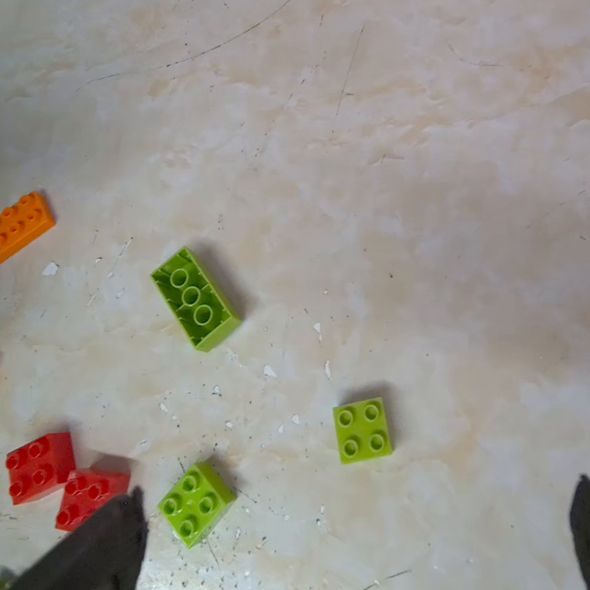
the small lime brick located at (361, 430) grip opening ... 3 cm
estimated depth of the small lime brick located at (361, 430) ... 27 cm
